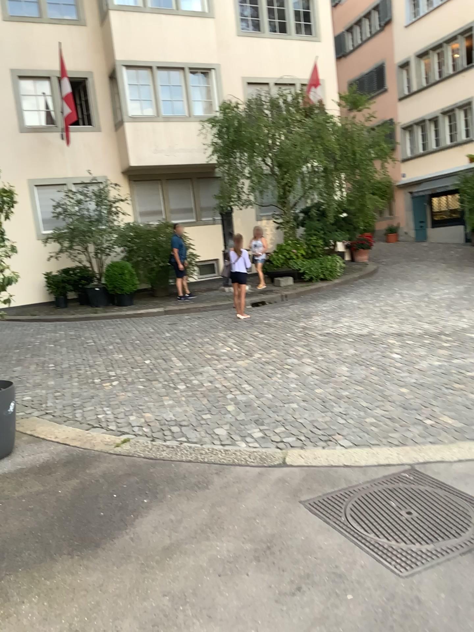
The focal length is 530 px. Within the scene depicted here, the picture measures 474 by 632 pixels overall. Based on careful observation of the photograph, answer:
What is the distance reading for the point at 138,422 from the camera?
4.60 metres

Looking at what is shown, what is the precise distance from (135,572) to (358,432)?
2199mm

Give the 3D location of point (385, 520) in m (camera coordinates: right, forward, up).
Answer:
(0.76, 2.72, -1.07)

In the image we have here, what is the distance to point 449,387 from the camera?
484 cm

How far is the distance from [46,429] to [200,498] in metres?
2.01

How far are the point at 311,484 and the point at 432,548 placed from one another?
915 millimetres

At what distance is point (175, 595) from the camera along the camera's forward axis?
87.5 inches

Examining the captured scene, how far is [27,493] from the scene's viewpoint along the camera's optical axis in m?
3.34

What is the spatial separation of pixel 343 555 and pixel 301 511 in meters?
0.48

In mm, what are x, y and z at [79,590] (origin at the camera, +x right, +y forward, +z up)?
(-699, 2311, -1214)

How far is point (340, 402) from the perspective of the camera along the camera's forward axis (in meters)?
4.76

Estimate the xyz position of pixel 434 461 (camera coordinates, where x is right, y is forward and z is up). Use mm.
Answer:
(1295, 3461, -972)

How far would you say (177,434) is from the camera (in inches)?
169

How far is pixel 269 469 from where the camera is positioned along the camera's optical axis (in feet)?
11.5

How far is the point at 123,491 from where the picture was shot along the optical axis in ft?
10.8

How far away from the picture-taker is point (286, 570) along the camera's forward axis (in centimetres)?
233
